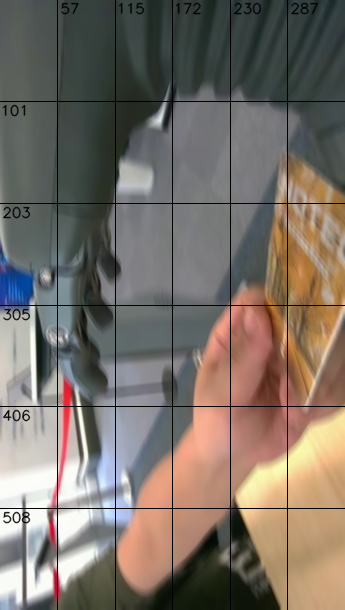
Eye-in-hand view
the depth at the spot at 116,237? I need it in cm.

The spot at 116,237 sits about 379.4 cm away.

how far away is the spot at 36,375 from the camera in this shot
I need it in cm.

It's about 113.5 cm away.

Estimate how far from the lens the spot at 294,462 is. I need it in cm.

Looks like 39.7 cm.

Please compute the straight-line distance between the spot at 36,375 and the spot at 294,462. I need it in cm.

98.5 cm

